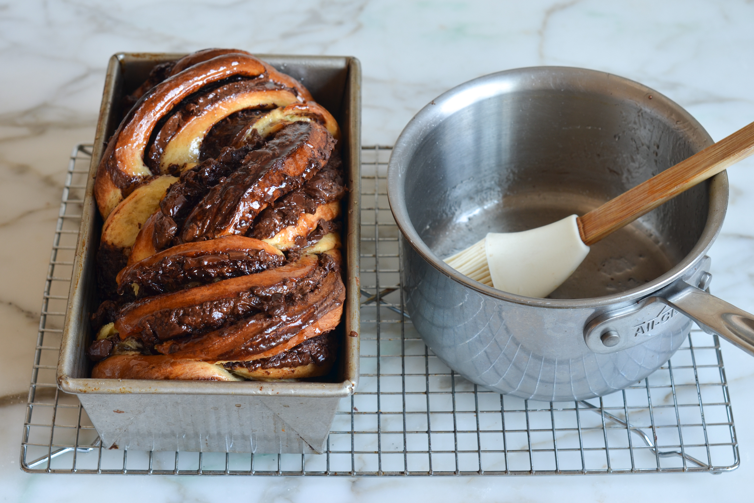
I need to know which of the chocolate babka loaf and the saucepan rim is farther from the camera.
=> The saucepan rim
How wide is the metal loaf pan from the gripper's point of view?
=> 12.8 centimeters
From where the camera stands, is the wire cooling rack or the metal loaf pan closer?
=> The metal loaf pan
